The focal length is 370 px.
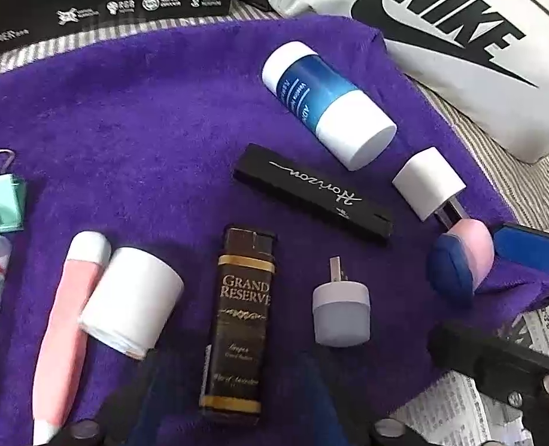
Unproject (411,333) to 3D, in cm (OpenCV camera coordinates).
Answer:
(6.5, 4.9, 15.7)

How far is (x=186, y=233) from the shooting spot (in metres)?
0.16

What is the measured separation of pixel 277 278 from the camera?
0.16 m

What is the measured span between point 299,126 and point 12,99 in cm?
15.9

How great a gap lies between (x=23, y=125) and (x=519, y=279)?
0.27 meters

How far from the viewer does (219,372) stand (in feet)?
0.40

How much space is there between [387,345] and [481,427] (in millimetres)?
75

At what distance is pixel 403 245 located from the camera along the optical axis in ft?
0.59

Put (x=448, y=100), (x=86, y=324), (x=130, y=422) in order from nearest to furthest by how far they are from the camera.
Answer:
(x=130, y=422) → (x=86, y=324) → (x=448, y=100)

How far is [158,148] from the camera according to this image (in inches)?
6.95

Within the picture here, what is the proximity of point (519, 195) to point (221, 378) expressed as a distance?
0.847 ft

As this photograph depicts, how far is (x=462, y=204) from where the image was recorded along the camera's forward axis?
187mm

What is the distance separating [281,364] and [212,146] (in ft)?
0.36

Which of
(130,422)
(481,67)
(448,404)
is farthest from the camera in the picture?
(481,67)

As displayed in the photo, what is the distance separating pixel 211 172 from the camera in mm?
176

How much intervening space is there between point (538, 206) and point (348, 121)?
197 millimetres

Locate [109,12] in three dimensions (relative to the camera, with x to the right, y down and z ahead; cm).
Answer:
(-11.7, -16.2, 22.3)

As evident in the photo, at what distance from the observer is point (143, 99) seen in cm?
18.9

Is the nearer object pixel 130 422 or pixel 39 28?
pixel 130 422

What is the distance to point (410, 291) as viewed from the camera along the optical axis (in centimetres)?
16.8

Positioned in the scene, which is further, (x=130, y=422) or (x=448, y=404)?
(x=448, y=404)

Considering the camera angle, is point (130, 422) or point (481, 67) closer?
point (130, 422)

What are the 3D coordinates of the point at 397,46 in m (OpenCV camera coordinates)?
(0.094, -0.133, 0.242)
